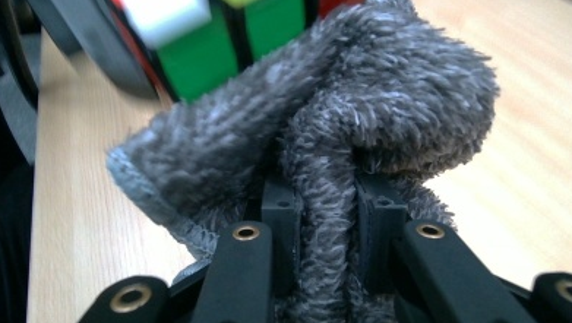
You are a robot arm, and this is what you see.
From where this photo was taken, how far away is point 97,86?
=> Point 97,86 sits about 28cm away.
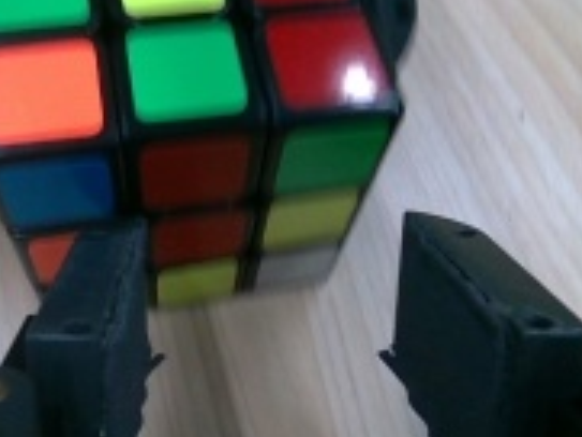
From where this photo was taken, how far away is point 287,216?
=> Point 287,216 sits about 10cm away.
